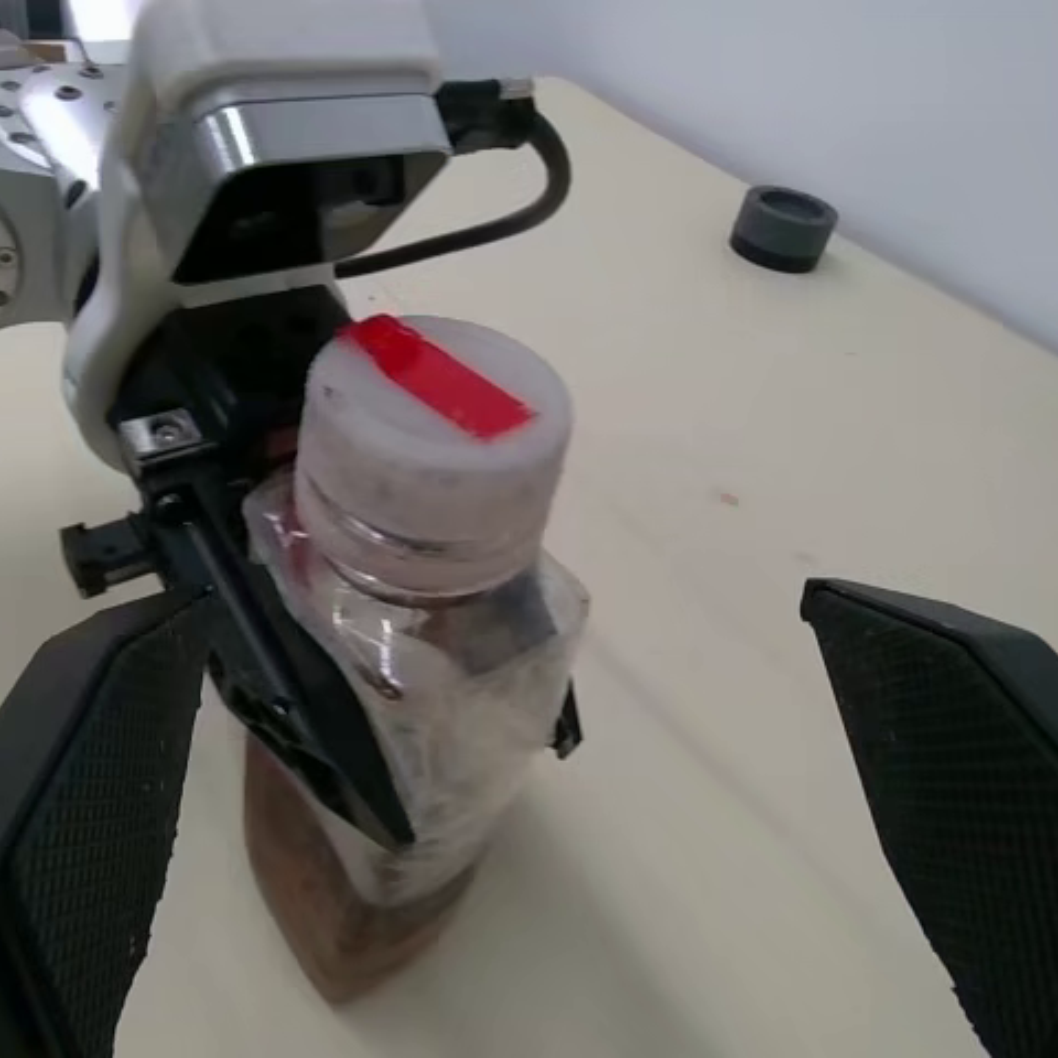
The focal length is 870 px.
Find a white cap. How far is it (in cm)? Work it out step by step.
Location: (435, 419)
Opposite edges: (300, 436), (559, 473)
Size in the image = √((559 − 300)² + (473 − 436)²) = 262 px
True size ≈ 3.6 cm
Distance from the camera = focal length × true size ÷ size in the image = 870 × 3.6 ÷ 262 = 12.0 cm
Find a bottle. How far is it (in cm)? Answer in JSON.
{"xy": [397, 541], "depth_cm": 11.5}
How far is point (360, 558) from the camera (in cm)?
11.9
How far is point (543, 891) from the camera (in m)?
0.244
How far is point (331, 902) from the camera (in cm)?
18.4
